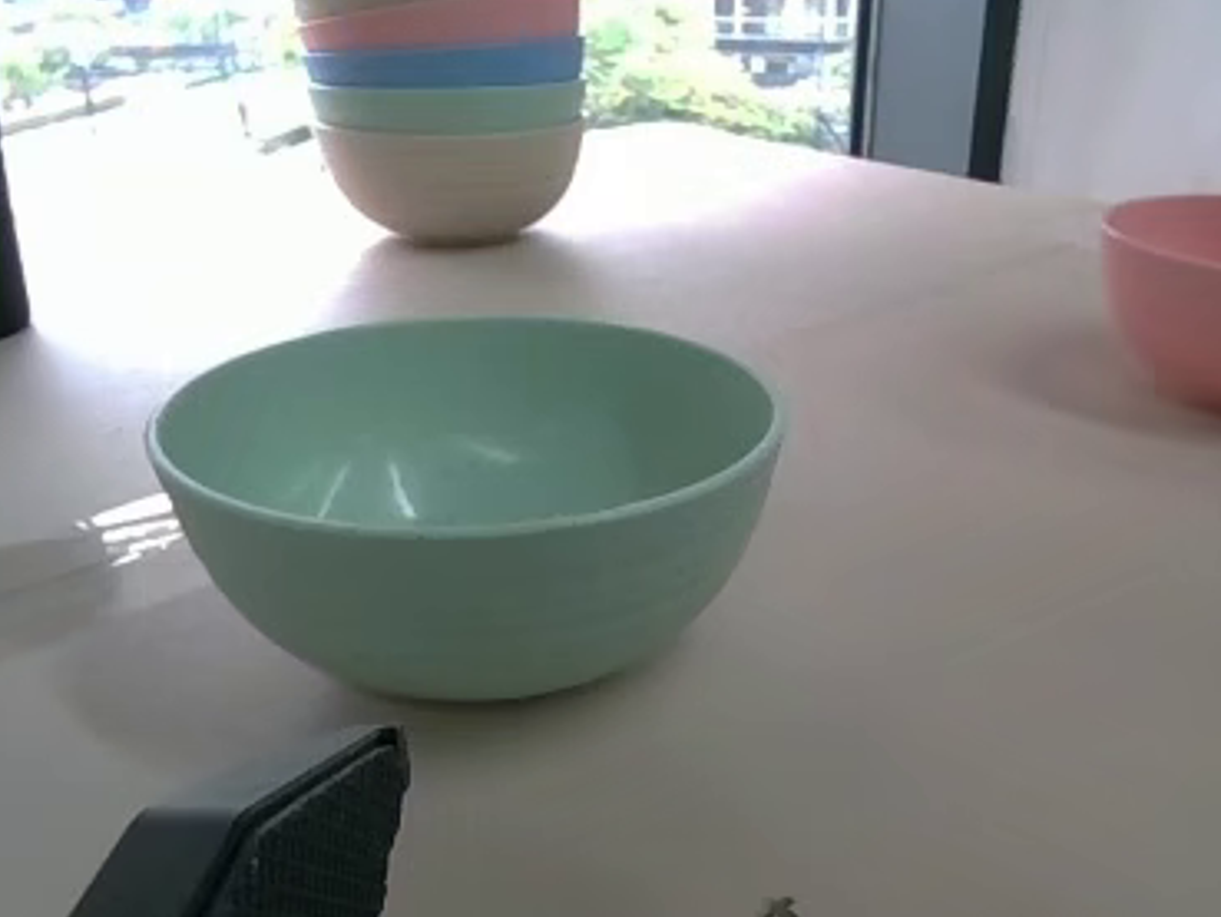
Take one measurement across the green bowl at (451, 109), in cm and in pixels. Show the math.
True size ≈ 12.1 cm
Edges: (316, 112), (580, 108)
Size in the image = √((580 - 316)² + (112 - 108)²) = 264 px
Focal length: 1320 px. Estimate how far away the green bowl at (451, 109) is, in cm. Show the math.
Depth = focal length × true size / size in the image = 1320 × 12.1 / 264 = 60.5 cm
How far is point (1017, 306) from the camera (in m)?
0.567
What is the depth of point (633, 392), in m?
0.330
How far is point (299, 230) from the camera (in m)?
0.670
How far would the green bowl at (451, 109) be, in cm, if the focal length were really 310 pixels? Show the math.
Depth = focal length × true size / size in the image = 310 × 12.1 / 264 = 14.2 cm
